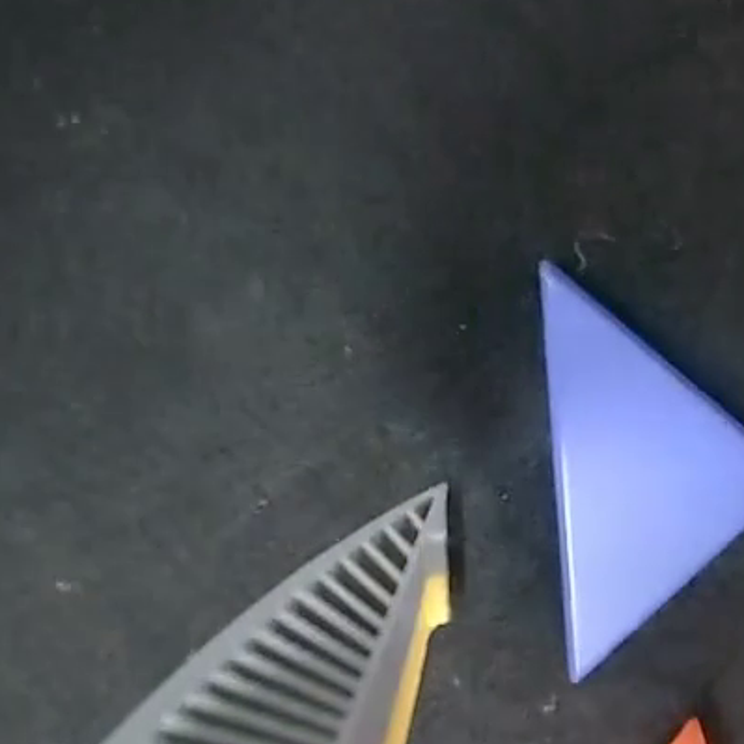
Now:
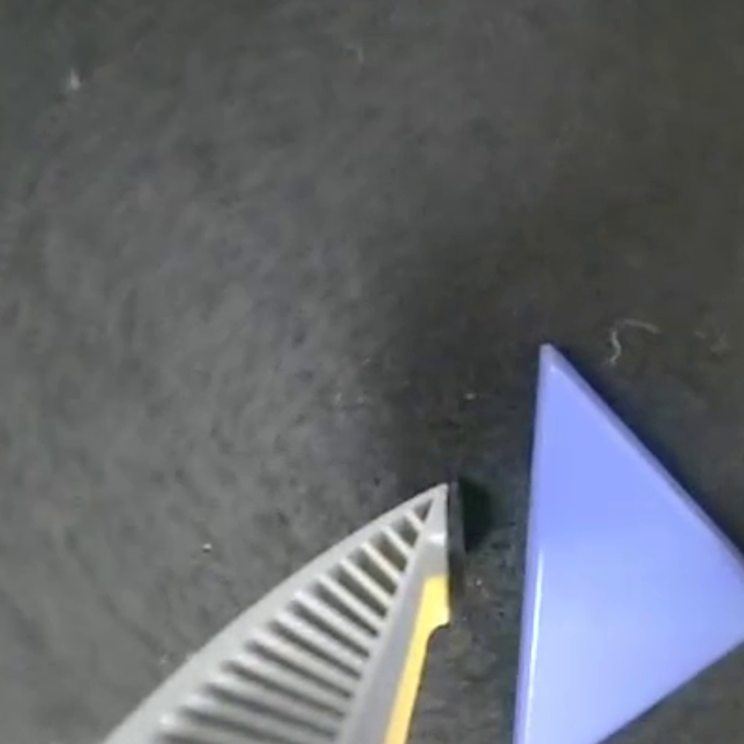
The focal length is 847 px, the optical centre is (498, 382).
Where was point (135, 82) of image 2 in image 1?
[122, 108]
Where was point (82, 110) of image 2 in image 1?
[83, 141]
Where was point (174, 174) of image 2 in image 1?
[170, 181]
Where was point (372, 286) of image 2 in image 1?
[357, 247]
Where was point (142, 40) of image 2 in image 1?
[121, 69]
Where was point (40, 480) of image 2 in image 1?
[109, 471]
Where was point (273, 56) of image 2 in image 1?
[233, 61]
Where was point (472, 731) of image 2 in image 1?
[528, 635]
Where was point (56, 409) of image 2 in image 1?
[111, 406]
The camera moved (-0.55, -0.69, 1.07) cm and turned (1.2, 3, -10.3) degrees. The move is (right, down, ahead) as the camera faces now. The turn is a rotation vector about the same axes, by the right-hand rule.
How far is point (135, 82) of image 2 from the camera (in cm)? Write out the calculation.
In image 1: (122, 108)
Lens distortion: small
Without the rotation = (122, 108) rotated by (-1.2, -3, 10.3) degrees = (126, 54)
Disparity in y = 54 - 82 = -28 px
Pixels from centre = 54 - 382 = -328 px
Depth = (focal length * move down - pixels from centre * move ahead) / disparity = (847 * (-0.69) - (-328) * 1.07) / (-28) = (-584.43 - (-350.96)) / (-28) = -233.47 / (-28) = 8.3 cm
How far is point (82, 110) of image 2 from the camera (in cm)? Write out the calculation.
In image 1: (83, 141)
Lens distortion: small
Without the rotation = (83, 141) rotated by (-1.2, -3, 10.3) degrees = (80, 78)
Disparity in y = 78 - 110 = -32 px
Pixels from centre = 78 - 382 = -304 px
Depth = (focal length * move down - pixels from centre * move ahead) / disparity = (847 * (-0.69) - (-304) * 1.07) / (-32) = (-584.43 - (-325.28)) / (-32) = -259.15 / (-32) = 8.1 cm
